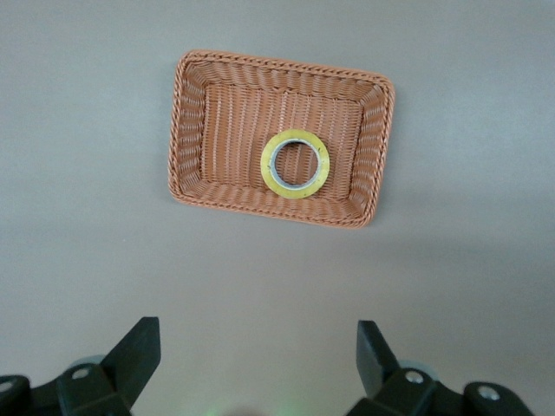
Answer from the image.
### Can I get the width of the tape at pixel (296, 193)? In inches, please. Number only.
4.6

### What's the range from the camera to the tape at pixel (296, 193)? In inches, please. Number only.
23.0

